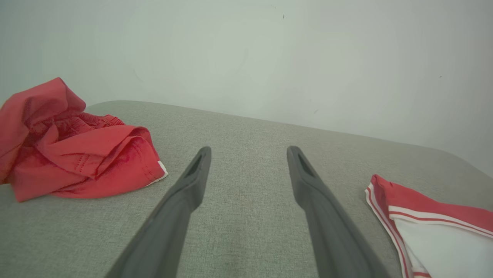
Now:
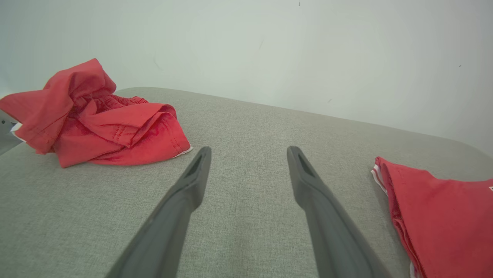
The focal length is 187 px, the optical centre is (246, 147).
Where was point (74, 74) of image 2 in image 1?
[29, 99]
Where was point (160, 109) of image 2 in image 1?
[130, 133]
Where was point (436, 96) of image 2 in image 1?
[418, 106]
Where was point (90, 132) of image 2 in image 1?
[49, 162]
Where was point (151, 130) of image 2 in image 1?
[120, 157]
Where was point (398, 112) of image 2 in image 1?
[383, 122]
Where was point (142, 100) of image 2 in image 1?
[115, 119]
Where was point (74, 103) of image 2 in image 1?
[31, 131]
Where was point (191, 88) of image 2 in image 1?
[174, 100]
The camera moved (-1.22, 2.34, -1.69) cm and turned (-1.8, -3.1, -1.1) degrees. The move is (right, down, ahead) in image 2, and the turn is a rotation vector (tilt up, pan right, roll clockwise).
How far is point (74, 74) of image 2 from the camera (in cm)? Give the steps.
In image 1: (29, 99)
Lens distortion: too large to triangulate
Depth ≈ 19.3 cm
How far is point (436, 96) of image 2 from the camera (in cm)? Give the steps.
In image 1: (418, 106)
Lens distortion: too large to triangulate
Depth ≈ 60.7 cm
